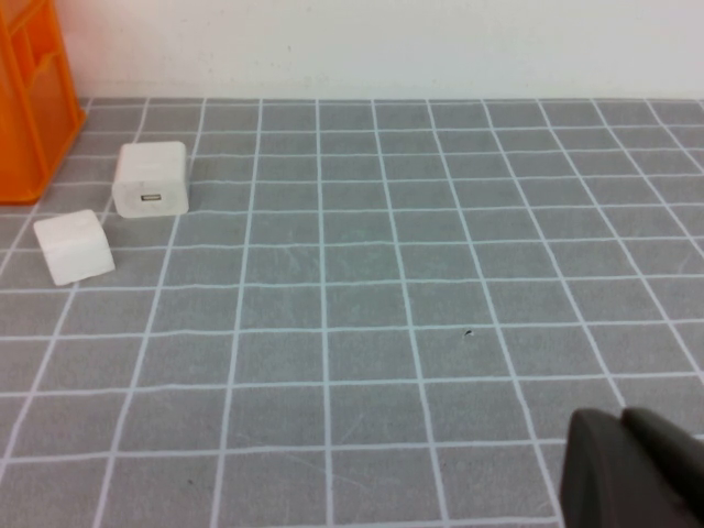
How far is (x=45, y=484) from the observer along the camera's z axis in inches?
12.64

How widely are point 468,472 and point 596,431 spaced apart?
0.811ft

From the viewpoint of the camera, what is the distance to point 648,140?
2.020ft

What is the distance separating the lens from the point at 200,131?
593 mm

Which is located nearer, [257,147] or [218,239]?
[218,239]

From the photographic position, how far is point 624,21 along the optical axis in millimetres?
630

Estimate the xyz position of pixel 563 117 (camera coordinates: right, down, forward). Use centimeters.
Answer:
(20.5, -15.5, 64.4)

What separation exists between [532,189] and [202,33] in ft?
1.064

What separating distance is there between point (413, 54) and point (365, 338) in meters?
0.343

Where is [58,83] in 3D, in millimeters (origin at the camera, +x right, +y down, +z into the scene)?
(-228, -153, 528)

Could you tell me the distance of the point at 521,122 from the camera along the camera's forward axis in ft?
2.074

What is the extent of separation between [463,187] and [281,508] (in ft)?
1.034

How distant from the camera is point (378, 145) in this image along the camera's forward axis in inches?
23.19

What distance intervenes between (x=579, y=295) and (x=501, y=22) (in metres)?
0.304

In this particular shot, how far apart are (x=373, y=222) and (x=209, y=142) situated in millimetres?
178

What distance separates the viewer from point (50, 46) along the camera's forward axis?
51.3 centimetres

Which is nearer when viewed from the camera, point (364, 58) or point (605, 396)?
point (605, 396)

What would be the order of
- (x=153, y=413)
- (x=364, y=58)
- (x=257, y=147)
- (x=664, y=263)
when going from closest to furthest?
(x=153, y=413), (x=664, y=263), (x=257, y=147), (x=364, y=58)

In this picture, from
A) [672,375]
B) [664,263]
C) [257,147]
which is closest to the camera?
[672,375]

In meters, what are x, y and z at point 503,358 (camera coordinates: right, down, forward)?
(0.092, 0.048, 0.399)

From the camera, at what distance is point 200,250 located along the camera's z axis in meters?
0.464

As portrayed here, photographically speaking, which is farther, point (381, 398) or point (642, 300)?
point (642, 300)

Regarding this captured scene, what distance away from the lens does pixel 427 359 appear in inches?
15.54
